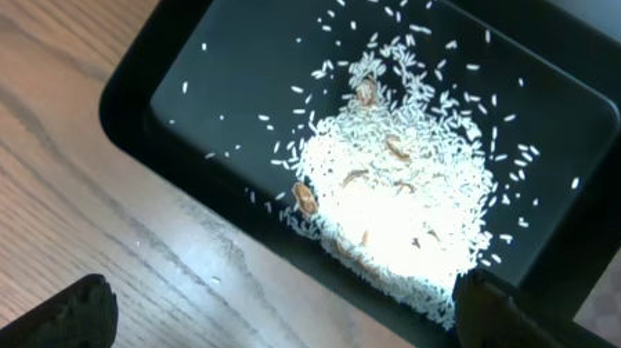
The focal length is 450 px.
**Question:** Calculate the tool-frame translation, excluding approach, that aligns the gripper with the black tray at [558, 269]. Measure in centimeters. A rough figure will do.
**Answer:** 16 to the right and 11 down

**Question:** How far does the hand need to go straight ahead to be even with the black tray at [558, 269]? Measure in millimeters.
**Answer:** 123

